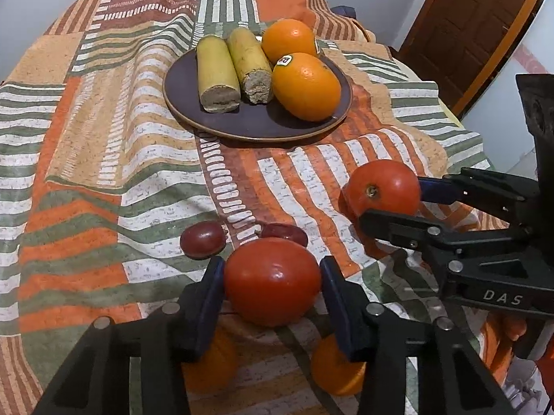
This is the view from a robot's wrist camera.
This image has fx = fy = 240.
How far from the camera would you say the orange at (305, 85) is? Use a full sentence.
The estimated depth of the orange at (305, 85) from the camera is 17.4 cm.
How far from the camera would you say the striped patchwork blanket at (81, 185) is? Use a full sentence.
The estimated depth of the striped patchwork blanket at (81, 185) from the camera is 14.4 cm.
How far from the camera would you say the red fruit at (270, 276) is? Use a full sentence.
The estimated depth of the red fruit at (270, 276) from the camera is 9.9 cm.
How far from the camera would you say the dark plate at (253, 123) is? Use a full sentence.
The estimated depth of the dark plate at (253, 123) from the camera is 19.7 cm.
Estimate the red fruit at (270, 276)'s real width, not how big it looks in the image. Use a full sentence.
Width-wise, the red fruit at (270, 276) comes in at 4.4 cm.
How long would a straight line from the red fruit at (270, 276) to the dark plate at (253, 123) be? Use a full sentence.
The dark plate at (253, 123) lies at a distance from the red fruit at (270, 276) of about 13.9 cm.
